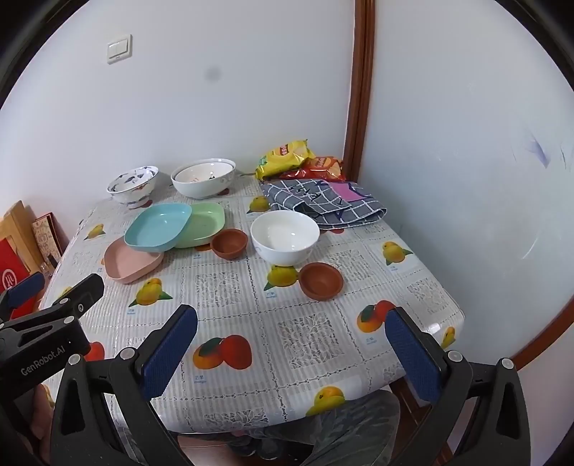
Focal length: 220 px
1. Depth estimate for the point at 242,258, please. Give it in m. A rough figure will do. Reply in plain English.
In this image, the depth of the point at 242,258 is roughly 0.41 m.
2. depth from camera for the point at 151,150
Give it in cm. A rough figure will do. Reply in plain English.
Relative to the camera, the point at 151,150 sits at a depth of 58 cm.
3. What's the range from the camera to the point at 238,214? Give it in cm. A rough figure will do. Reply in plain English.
From the viewpoint of this photo, the point at 238,214 is 52 cm away.
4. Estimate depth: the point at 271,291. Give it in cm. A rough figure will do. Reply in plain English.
The range from the camera to the point at 271,291 is 35 cm.
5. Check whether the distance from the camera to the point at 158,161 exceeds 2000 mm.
No
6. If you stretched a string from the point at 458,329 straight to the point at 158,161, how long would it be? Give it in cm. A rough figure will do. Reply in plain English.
The 3D distance between the point at 458,329 and the point at 158,161 comes to 93 cm.
